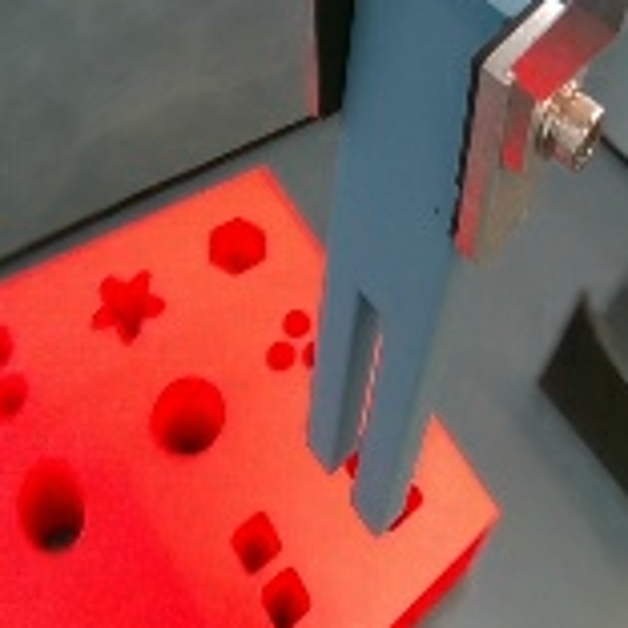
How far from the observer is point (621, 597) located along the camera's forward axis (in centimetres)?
35.9

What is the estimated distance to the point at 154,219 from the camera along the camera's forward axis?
390mm

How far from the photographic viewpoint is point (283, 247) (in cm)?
39.3

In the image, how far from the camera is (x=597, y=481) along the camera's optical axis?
1.301 feet

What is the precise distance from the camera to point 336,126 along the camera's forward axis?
1.762ft

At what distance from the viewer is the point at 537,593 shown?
0.35 meters

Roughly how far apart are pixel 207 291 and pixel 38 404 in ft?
0.32

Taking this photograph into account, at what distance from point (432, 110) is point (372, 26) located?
20 millimetres

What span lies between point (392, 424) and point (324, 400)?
1.16 inches

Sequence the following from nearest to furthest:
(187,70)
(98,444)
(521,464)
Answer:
(98,444) < (521,464) < (187,70)

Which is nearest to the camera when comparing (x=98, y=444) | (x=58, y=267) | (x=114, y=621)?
(x=114, y=621)

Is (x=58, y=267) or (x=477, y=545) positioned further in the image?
(x=58, y=267)

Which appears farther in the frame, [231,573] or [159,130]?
[159,130]

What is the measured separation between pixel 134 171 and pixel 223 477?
21.4 cm

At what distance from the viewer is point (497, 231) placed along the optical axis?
0.12 metres

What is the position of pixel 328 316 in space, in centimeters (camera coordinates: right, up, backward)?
(0.4, 0.0, -18.7)

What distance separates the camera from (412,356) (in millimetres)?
163

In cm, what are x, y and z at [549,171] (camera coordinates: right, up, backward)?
(21.2, 9.6, -54.7)

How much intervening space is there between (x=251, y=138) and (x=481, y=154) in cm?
41.0

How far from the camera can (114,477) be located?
12.16 inches

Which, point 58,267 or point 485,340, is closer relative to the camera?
point 58,267

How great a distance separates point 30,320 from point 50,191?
10.9cm

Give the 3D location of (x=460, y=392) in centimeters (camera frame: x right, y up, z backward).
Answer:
(9.9, -3.9, -41.9)
